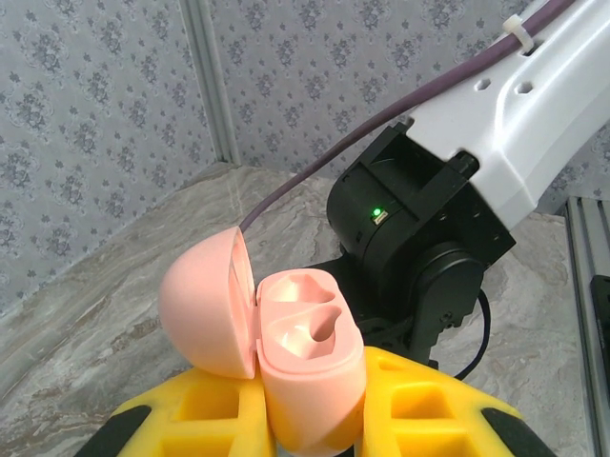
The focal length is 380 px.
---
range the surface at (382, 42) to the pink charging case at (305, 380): 69 centimeters
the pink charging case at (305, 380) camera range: 6 centimeters
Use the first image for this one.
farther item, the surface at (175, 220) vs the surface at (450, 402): the surface at (175, 220)
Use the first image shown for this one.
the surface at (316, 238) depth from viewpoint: 61 centimeters
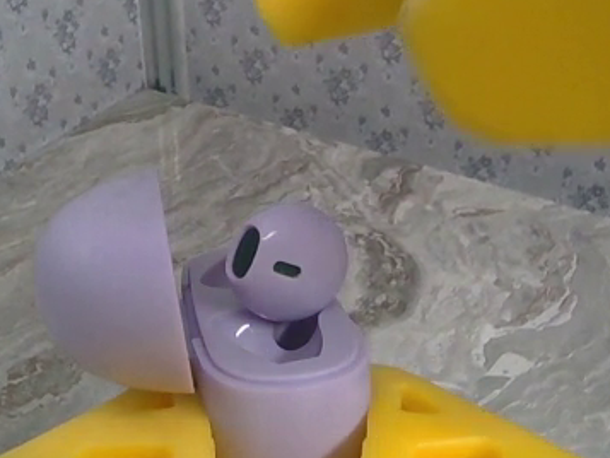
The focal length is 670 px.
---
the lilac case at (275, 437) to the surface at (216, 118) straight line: 72 centimeters
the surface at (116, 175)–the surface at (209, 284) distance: 60 centimeters
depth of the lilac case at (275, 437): 7 centimeters
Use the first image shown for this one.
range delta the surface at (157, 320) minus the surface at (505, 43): 33 centimeters
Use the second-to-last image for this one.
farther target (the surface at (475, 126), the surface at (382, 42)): the surface at (382, 42)
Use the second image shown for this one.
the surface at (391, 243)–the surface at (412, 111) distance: 22 centimeters
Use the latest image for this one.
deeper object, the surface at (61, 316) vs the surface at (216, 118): the surface at (216, 118)
